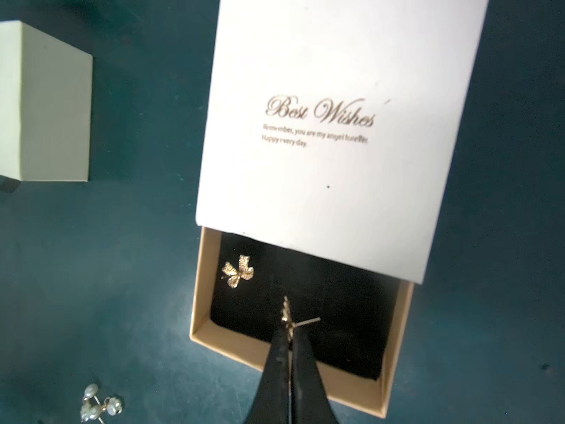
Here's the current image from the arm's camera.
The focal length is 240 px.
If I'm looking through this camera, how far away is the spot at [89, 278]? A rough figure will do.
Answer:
0.18 m
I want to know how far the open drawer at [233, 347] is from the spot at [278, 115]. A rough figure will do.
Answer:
0.10 m
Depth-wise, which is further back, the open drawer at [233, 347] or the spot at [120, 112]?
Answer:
The spot at [120, 112]
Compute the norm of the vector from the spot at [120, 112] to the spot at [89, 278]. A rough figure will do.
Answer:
0.12 m
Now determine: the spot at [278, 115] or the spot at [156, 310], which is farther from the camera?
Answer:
The spot at [156, 310]
